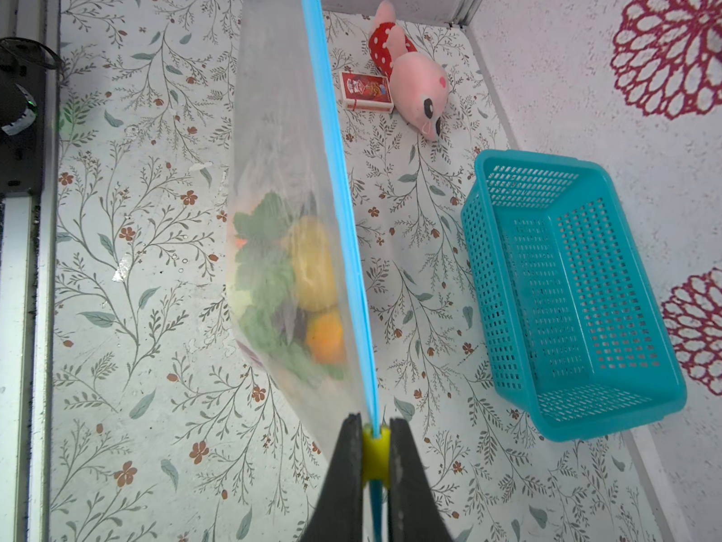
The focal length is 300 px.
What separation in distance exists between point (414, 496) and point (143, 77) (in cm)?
56.7

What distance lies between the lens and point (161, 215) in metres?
0.387

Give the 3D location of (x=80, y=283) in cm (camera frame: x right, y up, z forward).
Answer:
(-30.4, -1.2, 34.8)

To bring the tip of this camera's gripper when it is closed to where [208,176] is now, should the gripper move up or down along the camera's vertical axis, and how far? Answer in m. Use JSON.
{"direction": "up", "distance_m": 0.168}

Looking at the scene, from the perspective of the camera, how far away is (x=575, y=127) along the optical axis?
50.9 centimetres

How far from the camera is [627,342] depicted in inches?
17.28

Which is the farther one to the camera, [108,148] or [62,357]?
[108,148]

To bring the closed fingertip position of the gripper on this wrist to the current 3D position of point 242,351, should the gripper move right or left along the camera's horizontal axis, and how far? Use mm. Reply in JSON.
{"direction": "left", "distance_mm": 141}

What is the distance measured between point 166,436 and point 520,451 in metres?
0.438

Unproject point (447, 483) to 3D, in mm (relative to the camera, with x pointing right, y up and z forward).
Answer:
(111, -249, 381)

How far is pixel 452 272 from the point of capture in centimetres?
46.9

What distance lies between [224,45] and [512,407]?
0.677m

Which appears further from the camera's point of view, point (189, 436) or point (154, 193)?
point (154, 193)

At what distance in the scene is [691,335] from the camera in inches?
16.09

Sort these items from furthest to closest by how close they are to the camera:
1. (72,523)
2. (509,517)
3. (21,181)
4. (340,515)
(509,517) → (21,181) → (72,523) → (340,515)

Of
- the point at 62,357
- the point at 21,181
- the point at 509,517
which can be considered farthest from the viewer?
the point at 509,517

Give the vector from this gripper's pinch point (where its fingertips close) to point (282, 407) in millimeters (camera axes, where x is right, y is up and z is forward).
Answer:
(-94, -100, 265)

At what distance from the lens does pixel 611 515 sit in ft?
1.386

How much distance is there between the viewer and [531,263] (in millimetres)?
514

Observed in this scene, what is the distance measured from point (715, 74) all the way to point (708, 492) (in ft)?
1.763

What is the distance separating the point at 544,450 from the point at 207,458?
1.434 ft

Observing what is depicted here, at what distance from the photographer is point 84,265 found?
0.353 m

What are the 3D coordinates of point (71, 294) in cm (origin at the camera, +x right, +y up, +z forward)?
(-30.9, -2.3, 34.3)

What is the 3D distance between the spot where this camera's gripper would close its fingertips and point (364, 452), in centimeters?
1.3

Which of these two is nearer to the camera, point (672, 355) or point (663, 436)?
point (672, 355)

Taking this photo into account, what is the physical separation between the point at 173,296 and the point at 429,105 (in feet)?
1.404

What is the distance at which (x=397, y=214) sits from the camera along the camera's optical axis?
47.5 cm
